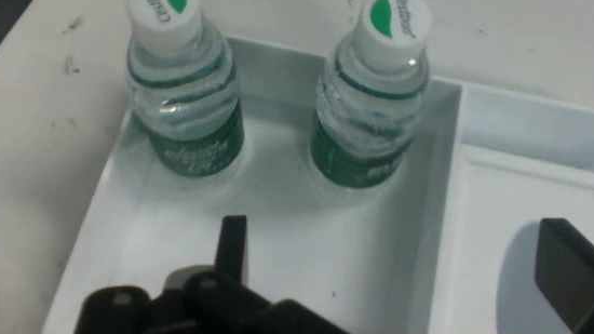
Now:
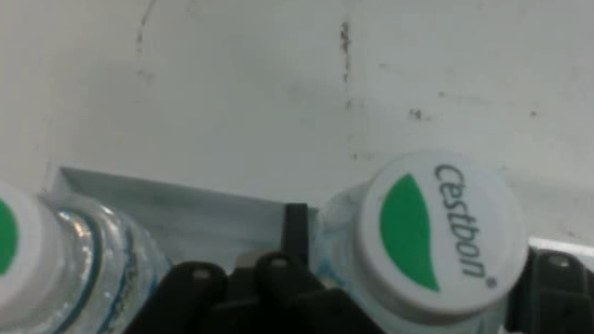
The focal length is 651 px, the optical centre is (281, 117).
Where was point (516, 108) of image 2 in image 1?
[468, 28]
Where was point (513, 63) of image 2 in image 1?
out of view
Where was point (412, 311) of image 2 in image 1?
[371, 42]
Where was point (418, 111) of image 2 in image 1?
hidden
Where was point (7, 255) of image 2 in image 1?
[182, 5]
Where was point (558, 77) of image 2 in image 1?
[500, 9]
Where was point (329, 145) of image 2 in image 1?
[335, 45]
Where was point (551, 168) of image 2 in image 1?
[488, 68]
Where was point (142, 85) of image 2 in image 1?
out of view
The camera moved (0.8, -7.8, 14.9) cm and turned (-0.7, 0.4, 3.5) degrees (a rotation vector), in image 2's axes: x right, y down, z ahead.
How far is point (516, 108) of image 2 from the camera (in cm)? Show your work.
Match in image 1: (468, 28)
Lens distortion: small
With the camera's turn undone = (468, 28) rotated by (0.7, -0.4, -3.5) degrees = (457, 9)
Disparity in y = 9 - 108 = -99 px
Pixels from centre = 9 - 117 = -108 px
Depth = (focal length * move down - pixels from centre * move ahead) / disparity = (651 * (-7.8) - (-108) * 14.9) / (-99) = (-5077.8 - (-1609.2)) / (-99) = -3468.6 / (-99) = 35.0 cm
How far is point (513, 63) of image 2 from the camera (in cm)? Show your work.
Match in image 1: out of view, so can't triangulate
Depth by eye: about 36.9 cm
